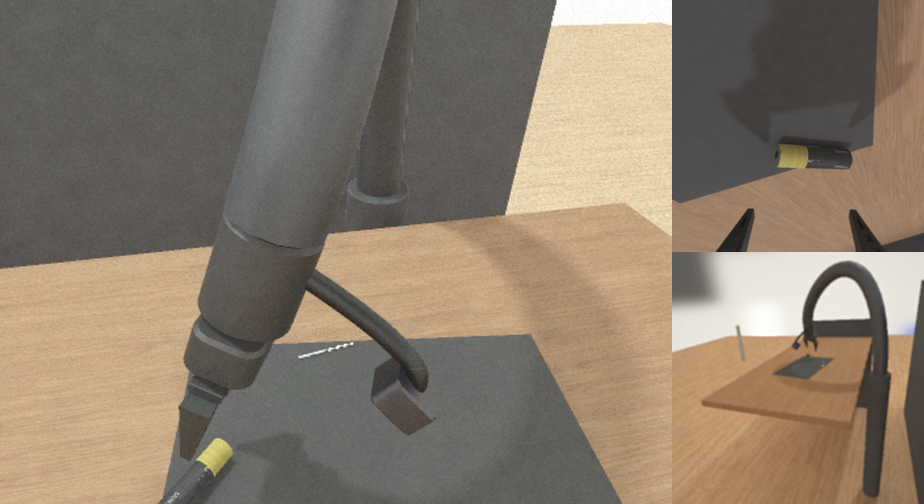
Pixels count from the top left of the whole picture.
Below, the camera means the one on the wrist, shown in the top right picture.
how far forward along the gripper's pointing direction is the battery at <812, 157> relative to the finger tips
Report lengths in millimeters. 38
